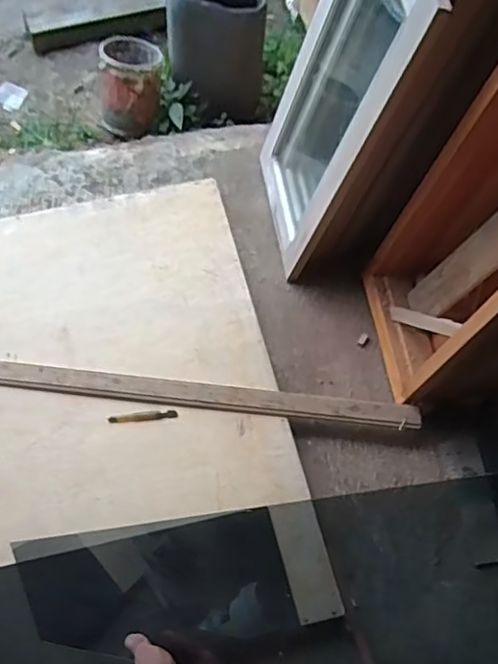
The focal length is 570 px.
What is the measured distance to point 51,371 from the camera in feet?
4.522

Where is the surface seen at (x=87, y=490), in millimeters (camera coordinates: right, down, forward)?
(-365, 358, 1226)

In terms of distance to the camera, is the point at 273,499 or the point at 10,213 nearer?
the point at 273,499

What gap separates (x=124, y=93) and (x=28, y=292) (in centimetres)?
71.1

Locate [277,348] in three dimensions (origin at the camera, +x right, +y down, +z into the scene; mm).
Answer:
(69, 62, 1490)

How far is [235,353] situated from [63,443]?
18.18 inches

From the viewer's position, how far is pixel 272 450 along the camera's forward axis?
1.295 m

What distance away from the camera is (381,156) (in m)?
1.396

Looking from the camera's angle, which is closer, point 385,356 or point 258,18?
point 385,356

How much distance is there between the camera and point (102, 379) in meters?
1.365

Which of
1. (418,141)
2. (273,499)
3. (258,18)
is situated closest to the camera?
(273,499)

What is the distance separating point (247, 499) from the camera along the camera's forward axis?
1223 mm

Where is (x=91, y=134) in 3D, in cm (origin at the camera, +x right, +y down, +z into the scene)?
(-48.5, -54.9, 198.7)

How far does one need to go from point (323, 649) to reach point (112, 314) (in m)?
0.939

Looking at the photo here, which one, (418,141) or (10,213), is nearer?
(418,141)

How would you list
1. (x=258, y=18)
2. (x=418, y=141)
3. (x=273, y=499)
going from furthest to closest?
(x=258, y=18) > (x=418, y=141) > (x=273, y=499)

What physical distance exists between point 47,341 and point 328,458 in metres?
0.740

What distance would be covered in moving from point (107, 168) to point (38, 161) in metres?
0.221

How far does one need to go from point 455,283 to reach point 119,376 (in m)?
0.786

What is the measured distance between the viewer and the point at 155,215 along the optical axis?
1.651 m

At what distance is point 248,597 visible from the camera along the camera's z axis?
5.014 ft

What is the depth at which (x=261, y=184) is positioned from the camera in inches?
69.84

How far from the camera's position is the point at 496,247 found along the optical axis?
1324 millimetres
